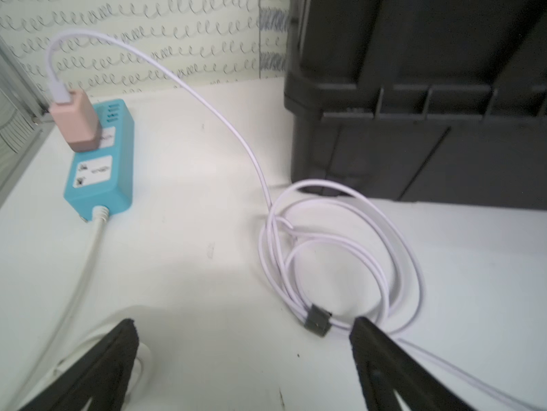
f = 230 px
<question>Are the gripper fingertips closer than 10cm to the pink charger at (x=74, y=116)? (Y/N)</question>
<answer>N</answer>
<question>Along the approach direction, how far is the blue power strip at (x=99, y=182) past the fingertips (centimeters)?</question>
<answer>14cm</answer>
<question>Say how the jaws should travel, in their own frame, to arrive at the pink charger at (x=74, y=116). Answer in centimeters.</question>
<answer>left by 16cm / up by 6cm / forward by 16cm</answer>
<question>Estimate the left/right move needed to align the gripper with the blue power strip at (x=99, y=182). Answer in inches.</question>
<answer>left by 5in</answer>
